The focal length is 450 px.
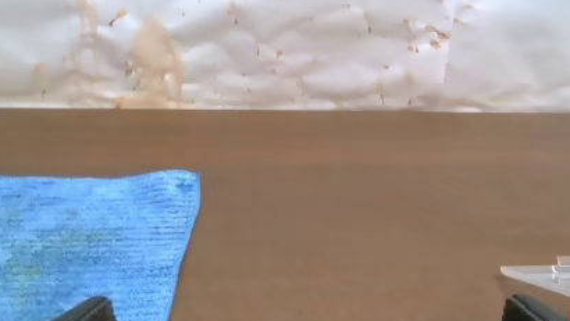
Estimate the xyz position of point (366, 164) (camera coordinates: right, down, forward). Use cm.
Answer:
(9.1, 0.5, 50.2)

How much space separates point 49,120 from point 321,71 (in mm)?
353

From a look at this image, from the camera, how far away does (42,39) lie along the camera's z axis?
0.568 metres

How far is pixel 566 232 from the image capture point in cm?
40.6

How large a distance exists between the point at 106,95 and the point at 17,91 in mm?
113

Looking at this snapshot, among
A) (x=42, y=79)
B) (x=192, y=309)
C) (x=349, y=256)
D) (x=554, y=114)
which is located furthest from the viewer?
(x=554, y=114)

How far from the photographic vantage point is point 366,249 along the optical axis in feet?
1.241

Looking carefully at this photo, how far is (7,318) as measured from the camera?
302 millimetres

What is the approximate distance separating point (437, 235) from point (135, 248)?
0.843ft

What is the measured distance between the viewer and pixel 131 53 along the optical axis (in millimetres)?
582

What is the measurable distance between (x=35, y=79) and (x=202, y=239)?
0.371 meters

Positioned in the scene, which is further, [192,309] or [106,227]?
[106,227]

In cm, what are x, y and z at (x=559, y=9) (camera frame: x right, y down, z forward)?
(36.8, -20.3, 58.8)

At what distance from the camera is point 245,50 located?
589 millimetres

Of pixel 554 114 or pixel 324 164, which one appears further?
pixel 554 114

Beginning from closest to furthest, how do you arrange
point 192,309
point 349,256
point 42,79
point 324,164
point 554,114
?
point 192,309 < point 349,256 < point 324,164 < point 42,79 < point 554,114

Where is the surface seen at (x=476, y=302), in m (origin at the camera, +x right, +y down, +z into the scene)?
(0.142, 0.105, 0.330)

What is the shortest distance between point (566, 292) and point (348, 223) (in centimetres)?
17.9

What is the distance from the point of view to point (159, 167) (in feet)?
1.576

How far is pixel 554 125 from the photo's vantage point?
61.4 cm

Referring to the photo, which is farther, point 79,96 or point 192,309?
point 79,96

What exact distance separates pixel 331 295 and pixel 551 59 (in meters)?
0.507

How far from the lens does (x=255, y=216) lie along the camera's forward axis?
16.22 inches
